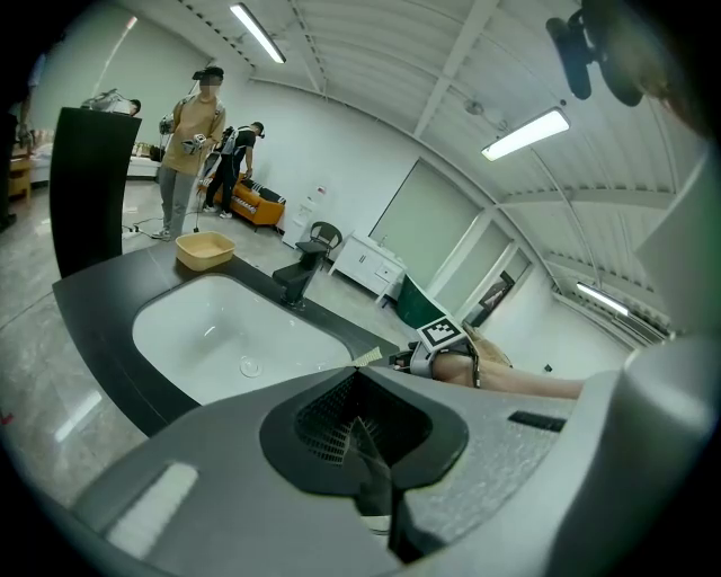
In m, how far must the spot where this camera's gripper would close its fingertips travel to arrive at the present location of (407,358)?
0.226

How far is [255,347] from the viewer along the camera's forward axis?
41.5 cm

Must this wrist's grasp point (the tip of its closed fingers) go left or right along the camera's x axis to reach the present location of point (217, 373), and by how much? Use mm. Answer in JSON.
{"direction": "left", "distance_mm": 347}

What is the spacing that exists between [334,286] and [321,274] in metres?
0.309

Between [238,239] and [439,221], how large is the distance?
341.9cm

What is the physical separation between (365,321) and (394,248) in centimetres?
165.0

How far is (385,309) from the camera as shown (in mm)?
2930

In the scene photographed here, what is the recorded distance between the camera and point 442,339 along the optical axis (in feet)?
0.826

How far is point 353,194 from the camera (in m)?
2.884

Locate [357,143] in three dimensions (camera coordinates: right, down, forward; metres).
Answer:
(-0.012, -2.502, 2.556)

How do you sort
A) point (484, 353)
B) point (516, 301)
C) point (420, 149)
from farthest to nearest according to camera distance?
point (516, 301) → point (420, 149) → point (484, 353)

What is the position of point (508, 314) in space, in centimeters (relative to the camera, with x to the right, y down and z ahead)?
(361.2, 77.4, 327.9)

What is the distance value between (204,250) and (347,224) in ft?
9.358

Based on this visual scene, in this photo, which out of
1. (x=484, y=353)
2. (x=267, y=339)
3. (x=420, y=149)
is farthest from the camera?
(x=420, y=149)

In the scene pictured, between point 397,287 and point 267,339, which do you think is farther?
point 397,287

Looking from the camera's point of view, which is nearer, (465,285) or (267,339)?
(267,339)

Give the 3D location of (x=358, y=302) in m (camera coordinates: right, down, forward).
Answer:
(0.006, 0.300, 2.571)

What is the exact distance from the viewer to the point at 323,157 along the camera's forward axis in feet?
8.723

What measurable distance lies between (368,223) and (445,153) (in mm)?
1827

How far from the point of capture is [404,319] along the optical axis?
291.2 cm

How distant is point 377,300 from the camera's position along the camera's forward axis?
292.6 cm

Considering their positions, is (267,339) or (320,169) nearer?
(267,339)

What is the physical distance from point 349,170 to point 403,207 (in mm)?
1196

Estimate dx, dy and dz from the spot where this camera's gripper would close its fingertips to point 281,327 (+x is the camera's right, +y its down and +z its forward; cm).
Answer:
(-21.5, 6.6, 31.6)

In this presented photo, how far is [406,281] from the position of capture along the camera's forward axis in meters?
2.908

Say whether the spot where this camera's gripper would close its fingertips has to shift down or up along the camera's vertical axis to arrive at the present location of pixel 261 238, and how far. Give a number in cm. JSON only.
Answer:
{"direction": "up", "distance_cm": 78.5}

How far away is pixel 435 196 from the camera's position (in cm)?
282.8
